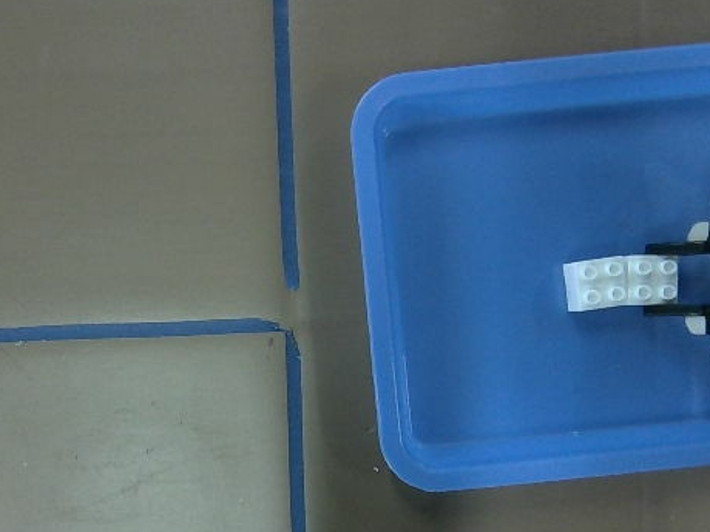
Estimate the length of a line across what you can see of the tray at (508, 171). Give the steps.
Physical size ~ 26.3 cm
Edge pixels: (563, 59), (601, 473)
Size in the image = sqrt((601 - 563)**2 + (473 - 59)**2) = 416 px
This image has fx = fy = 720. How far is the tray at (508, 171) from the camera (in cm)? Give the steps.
Distance from the camera = focal length * physical size / size in the image = 720 * 26.3 / 416 = 45.5 cm
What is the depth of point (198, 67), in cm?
47.9
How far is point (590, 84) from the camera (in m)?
0.45
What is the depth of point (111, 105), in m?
0.48
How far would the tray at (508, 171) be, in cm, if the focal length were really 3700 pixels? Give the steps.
Distance from the camera = focal length * physical size / size in the image = 3700 * 26.3 / 416 = 233.9 cm
